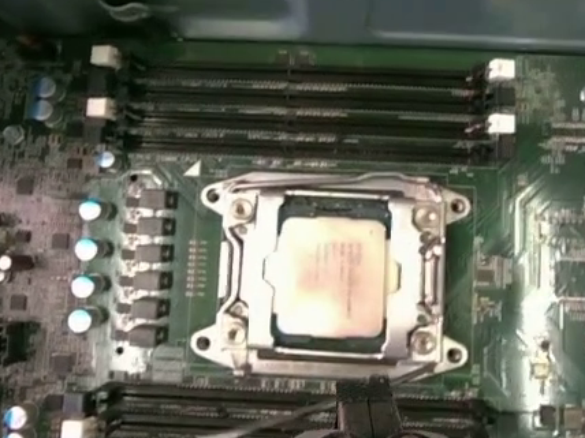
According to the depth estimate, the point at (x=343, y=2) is 18.0 centimeters from the camera.
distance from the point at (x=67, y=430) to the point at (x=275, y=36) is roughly 16.2 centimeters
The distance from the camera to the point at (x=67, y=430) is 19.3 centimeters.
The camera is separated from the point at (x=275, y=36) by 21.4 centimeters.
